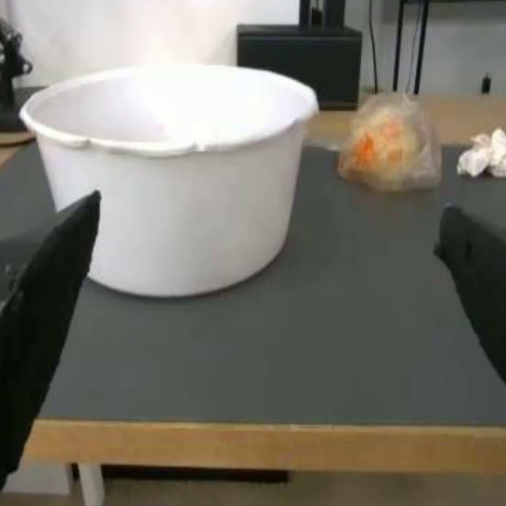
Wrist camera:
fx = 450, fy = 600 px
Question: What's the minimum gripper opening that fits around the bag?
1) 91 mm
2) 141 mm
Answer: 1) 91 mm

